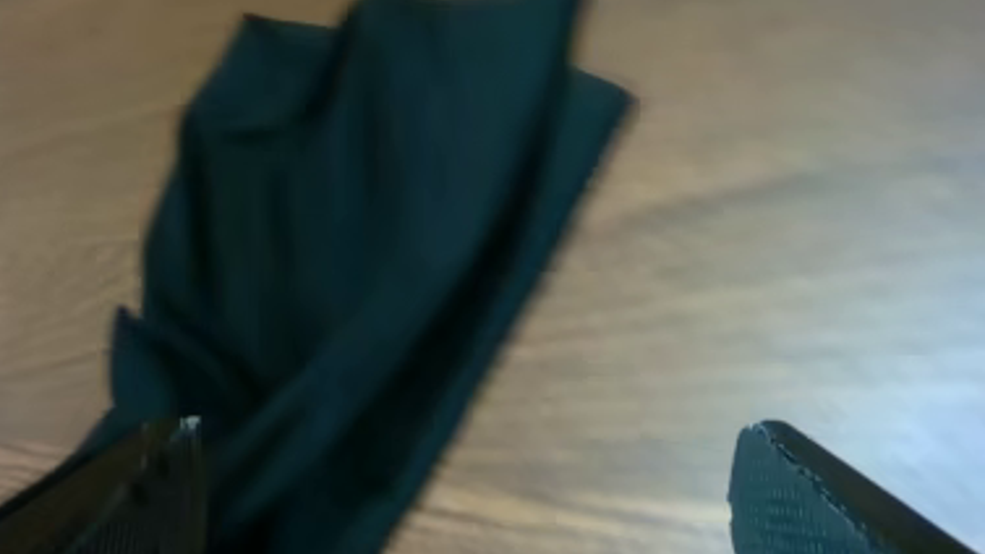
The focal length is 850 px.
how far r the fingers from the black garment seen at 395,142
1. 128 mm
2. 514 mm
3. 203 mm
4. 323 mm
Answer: 4
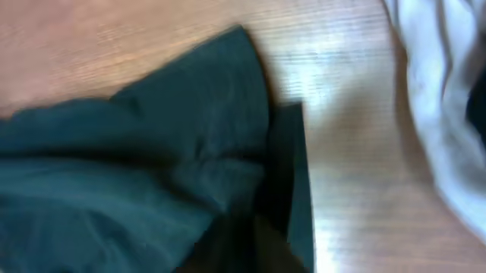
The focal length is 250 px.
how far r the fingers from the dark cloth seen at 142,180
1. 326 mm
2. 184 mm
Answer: 2
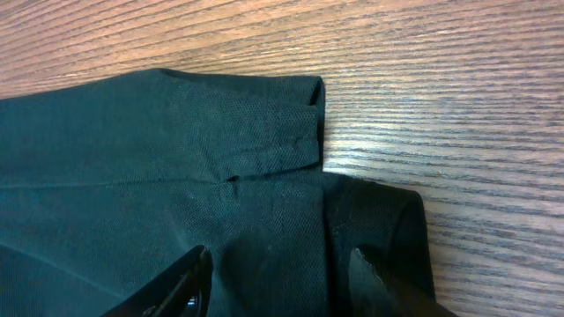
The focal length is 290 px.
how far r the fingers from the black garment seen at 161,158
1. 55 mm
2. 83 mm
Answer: 2
